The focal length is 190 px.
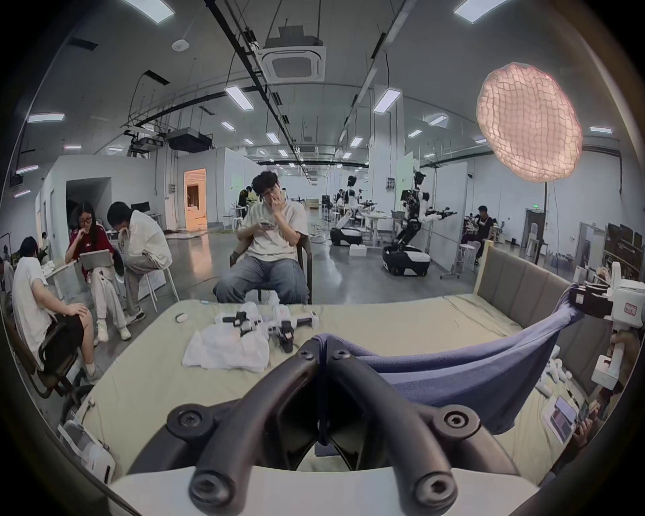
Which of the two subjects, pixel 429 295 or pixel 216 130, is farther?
pixel 216 130

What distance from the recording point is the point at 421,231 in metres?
3.62

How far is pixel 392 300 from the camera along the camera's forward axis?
2.01m

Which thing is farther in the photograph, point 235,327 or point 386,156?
point 386,156

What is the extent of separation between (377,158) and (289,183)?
3.61 metres

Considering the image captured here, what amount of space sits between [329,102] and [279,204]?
20.538ft

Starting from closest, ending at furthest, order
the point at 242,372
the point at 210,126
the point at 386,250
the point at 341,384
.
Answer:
the point at 341,384 → the point at 242,372 → the point at 386,250 → the point at 210,126

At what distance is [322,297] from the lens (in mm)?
2089

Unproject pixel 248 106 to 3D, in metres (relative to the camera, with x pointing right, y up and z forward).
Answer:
(-1.799, 3.696, 3.421)

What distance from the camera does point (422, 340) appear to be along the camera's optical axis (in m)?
0.72

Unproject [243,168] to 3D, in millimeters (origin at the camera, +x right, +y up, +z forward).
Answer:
(-3221, 3667, 6775)

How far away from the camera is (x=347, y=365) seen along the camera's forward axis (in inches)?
3.11

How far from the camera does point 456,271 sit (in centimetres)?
278.3

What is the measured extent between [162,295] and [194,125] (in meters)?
6.31

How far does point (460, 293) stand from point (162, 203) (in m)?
8.67

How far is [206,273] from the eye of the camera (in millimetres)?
2564

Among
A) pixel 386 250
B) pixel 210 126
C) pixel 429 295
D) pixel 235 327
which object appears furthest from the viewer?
pixel 210 126

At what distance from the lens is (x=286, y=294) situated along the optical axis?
3.446 feet

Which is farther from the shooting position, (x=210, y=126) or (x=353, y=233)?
(x=210, y=126)

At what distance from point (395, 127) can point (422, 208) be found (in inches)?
178.46

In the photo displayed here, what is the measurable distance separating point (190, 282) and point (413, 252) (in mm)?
3222

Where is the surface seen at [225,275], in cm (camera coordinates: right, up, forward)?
(-58.8, -10.3, 104.9)

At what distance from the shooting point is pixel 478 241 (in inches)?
130.95
